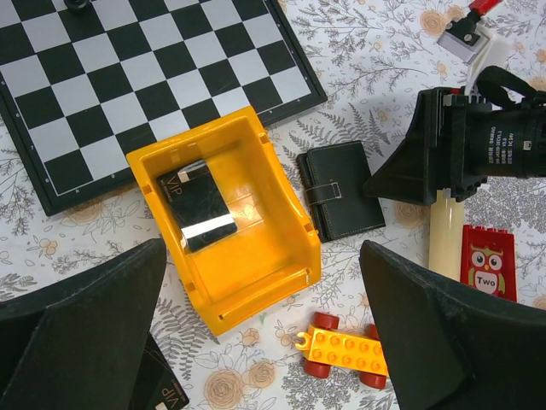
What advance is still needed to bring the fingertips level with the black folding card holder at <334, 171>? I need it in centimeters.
Looking down the gripper's axis, the fingertips are behind the black folding card holder at <334, 171> by 19.1 centimetres.
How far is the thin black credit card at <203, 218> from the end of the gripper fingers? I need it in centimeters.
The gap between the jaw tips and the thin black credit card at <203, 218> is about 21.0 centimetres.
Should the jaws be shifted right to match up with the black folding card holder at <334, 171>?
yes
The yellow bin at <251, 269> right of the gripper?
no
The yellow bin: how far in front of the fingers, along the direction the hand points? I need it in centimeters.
For the fingertips to be even with the yellow bin, the arm must advance 9.7 centimetres.
